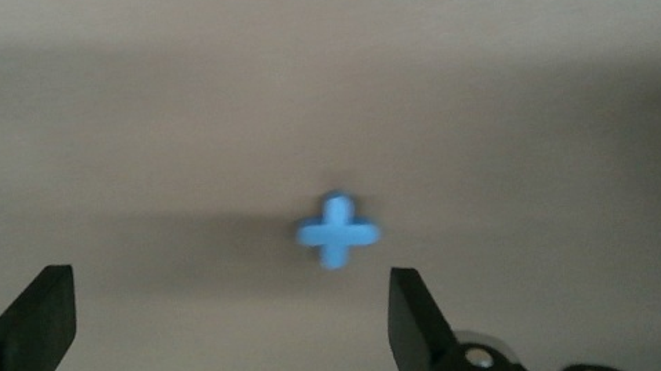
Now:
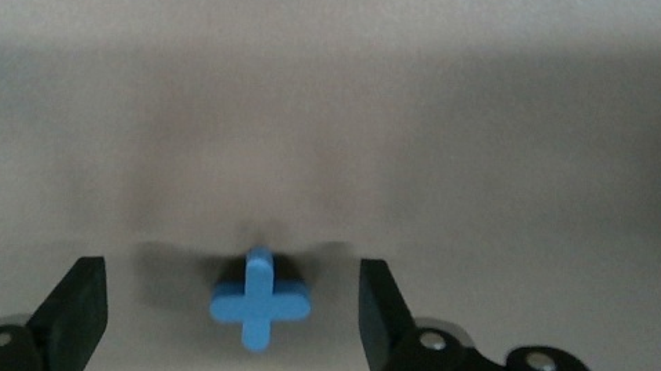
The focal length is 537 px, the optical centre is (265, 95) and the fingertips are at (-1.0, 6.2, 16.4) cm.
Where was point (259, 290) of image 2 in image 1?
[337, 220]
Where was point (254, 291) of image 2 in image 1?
[333, 221]
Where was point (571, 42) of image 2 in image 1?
[586, 35]
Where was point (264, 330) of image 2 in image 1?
[342, 253]
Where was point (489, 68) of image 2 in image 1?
[518, 55]
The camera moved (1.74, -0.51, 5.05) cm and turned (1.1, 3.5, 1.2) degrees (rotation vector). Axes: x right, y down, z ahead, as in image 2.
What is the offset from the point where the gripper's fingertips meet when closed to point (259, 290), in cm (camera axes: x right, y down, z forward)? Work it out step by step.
Same point in image 1: (337, 220)
Lens distortion: small
Without the rotation = (337, 220) rotated by (-1.1, -3.5, -1.2) degrees = (307, 229)
Shift in y = 229 − 290 = -61 px
Pixels from centre = 229 − 95 = 134 px
Depth = (focal length × move down − pixels from centre × move ahead) ÷ shift = (537 × (-0.51) − 134 × 5.05) ÷ (-61) = (-273.87 − 676.7) ÷ (-61) = -950.57 ÷ (-61) = 15.6 cm
Right of the camera = (x − centre x) × depth ÷ focal length = (259 − 265) × 15.6 ÷ 537 = -0.2 cm
Down from the camera = (y − centre y) × depth ÷ focal length = (290 − 95) × 15.6 ÷ 537 = 5.7 cm
Offset = (right, down, depth) − fingertips = (-0.2, 5.7, 15.6) − (-1.0, 6.2, 16.4) = (0.8, -0.5, -0.8) cm
Would closing now pinch that exact spot? yes
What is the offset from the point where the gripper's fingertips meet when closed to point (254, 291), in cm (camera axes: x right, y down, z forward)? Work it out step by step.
Same point in image 1: (333, 221)
Lens distortion: small
Without the rotation = (333, 221) rotated by (-1.1, -3.5, -1.2) degrees = (303, 230)
Shift in y = 230 − 291 = -61 px
Pixels from centre = 230 − 95 = 135 px
Depth = (focal length × move down − pixels from centre × move ahead) ÷ shift = (537 × (-0.51) − 135 × 5.05) ÷ (-61) = (-273.87 − 681.75) ÷ (-61) = -955.62 ÷ (-61) = 15.7 cm
Right of the camera = (x − centre x) × depth ÷ focal length = (254 − 265) × 15.7 ÷ 537 = -0.3 cm
Down from the camera = (y − centre y) × depth ÷ focal length = (291 − 95) × 15.7 ÷ 537 = 5.7 cm
Offset = (right, down, depth) − fingertips = (-0.3, 5.7, 15.7) − (-1.0, 6.2, 16.4) = (0.7, -0.5, -0.7) cm
Would closing now pinch that exact spot? yes
